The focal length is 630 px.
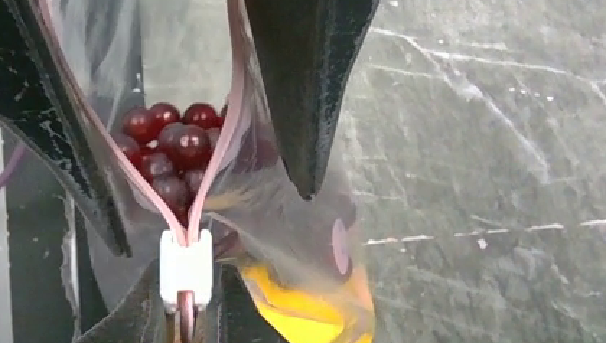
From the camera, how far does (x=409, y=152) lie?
1.679 ft

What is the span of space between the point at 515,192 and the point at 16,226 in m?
0.40

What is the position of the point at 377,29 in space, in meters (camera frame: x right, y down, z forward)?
(0.058, -0.115, 0.527)

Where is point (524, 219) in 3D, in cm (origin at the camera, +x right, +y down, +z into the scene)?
(16.9, 3.8, 50.8)

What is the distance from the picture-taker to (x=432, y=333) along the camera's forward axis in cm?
49.0

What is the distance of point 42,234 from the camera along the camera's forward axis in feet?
1.58

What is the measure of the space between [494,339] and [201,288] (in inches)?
16.59

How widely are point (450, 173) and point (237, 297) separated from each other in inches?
16.42

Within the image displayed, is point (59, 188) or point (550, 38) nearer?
point (59, 188)

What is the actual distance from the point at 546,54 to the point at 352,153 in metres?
0.17

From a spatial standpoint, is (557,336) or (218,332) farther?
(557,336)

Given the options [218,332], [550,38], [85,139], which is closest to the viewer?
[218,332]

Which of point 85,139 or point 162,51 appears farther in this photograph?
point 162,51

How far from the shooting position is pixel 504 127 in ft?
1.70

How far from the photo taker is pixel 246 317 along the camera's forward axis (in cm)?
10.3

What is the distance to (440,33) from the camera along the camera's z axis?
52.9cm

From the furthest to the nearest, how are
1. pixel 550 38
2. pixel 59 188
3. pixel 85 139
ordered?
pixel 550 38, pixel 59 188, pixel 85 139

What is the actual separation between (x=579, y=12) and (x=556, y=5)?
0.74 inches

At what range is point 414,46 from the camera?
0.53m

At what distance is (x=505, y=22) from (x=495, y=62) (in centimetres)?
3.5

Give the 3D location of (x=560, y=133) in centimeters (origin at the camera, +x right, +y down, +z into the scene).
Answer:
(19.9, -2.9, 52.0)

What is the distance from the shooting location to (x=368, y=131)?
513 millimetres

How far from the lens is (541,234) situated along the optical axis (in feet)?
1.66
